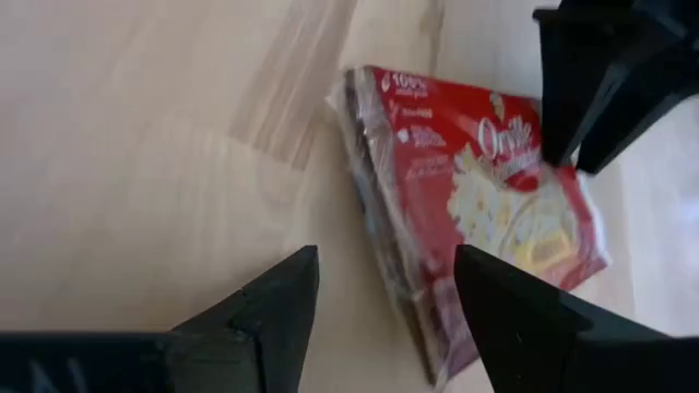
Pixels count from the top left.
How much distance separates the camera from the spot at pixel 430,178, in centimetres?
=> The spot at pixel 430,178 sits about 13.3 centimetres away.
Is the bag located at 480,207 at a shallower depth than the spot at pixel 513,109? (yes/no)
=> Yes.
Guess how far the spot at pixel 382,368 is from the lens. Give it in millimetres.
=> That's 119 millimetres.
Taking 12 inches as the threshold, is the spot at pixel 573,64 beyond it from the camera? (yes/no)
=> No.
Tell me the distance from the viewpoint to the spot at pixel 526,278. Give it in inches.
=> That's 3.1 inches.
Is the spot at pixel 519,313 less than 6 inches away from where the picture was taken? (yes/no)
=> Yes.
